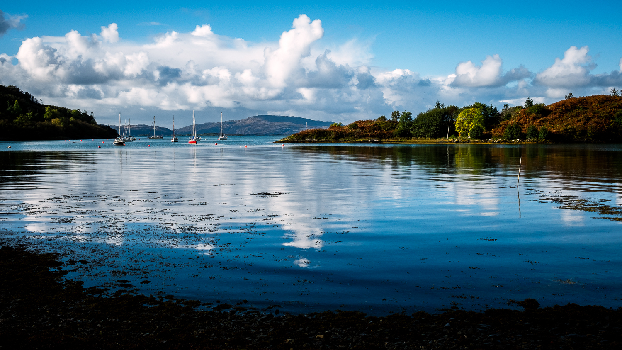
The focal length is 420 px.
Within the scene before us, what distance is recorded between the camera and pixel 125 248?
1277 centimetres

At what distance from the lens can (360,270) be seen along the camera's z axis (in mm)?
10820

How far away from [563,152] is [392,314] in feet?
262

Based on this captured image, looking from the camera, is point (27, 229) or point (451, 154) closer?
point (27, 229)

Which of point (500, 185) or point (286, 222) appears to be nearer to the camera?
point (286, 222)

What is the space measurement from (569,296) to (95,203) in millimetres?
20801

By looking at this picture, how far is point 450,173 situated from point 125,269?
33.2m

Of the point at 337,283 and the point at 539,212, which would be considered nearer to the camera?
the point at 337,283

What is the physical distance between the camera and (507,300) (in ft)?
28.7

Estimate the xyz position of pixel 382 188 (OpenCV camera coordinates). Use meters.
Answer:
(4.78, 0.92, 27.94)

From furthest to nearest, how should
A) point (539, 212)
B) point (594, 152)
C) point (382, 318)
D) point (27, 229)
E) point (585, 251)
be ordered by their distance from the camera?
point (594, 152) → point (539, 212) → point (27, 229) → point (585, 251) → point (382, 318)

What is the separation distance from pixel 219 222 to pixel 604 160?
54586 mm

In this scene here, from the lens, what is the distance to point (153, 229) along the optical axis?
15508 mm

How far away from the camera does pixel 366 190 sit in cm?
2739

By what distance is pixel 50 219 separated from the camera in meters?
17.3

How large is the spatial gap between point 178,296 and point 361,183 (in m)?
23.7

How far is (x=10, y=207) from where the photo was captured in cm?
2023

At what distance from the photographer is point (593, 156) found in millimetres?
61312

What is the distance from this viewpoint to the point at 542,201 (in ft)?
73.6

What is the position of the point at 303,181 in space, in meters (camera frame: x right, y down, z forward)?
(-0.57, 0.47, 32.88)

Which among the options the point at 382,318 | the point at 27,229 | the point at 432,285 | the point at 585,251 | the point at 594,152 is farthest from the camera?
the point at 594,152

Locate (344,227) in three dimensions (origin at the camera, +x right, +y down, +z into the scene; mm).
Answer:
(1298, 2024, 16344)

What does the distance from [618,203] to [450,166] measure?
26.4 m
